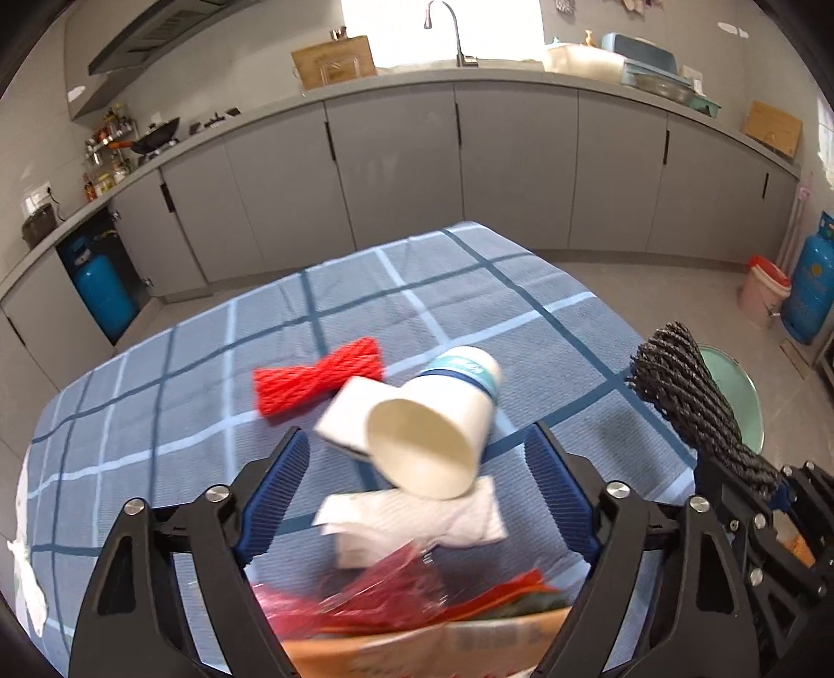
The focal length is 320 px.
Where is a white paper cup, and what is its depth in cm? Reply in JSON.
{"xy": [427, 434], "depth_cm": 16.1}
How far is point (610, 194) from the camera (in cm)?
97.8
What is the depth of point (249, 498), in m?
0.07
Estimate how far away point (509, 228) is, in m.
1.14
